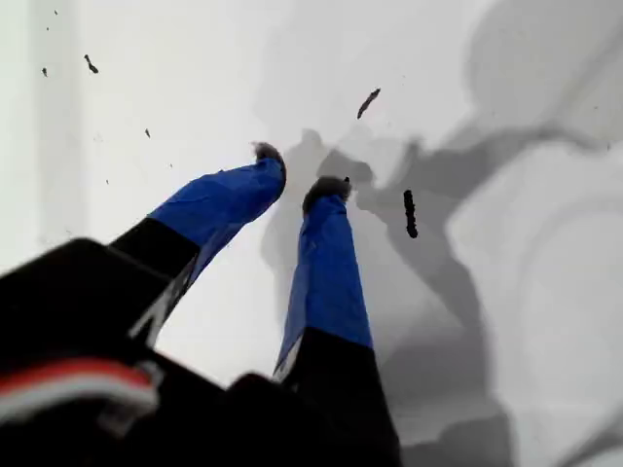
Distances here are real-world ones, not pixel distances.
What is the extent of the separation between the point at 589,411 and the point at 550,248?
57 mm

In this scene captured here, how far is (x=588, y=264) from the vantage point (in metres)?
0.150

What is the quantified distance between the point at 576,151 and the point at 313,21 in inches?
3.82

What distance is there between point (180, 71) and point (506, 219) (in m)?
0.139

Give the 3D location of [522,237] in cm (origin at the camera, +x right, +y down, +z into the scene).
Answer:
(7.0, 0.1, 15.7)

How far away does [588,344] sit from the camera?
155 millimetres

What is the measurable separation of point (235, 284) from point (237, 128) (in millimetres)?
68

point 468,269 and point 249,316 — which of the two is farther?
point 249,316

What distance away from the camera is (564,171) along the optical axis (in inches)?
5.78

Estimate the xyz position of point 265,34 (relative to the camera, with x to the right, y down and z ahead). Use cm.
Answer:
(-1.6, -7.5, 18.0)

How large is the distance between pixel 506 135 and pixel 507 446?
0.112 m

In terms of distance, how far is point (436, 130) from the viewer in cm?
16.1

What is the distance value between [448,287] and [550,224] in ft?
0.131

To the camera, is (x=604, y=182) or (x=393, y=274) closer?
(x=604, y=182)

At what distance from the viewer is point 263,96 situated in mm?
185

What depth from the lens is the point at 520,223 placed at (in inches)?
6.14

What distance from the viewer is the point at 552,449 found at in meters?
0.169

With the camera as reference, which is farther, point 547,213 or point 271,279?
point 271,279

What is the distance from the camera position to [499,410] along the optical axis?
0.571 ft

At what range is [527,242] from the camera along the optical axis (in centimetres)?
15.6

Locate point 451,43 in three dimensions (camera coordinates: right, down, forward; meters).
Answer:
(0.045, -0.060, 0.152)
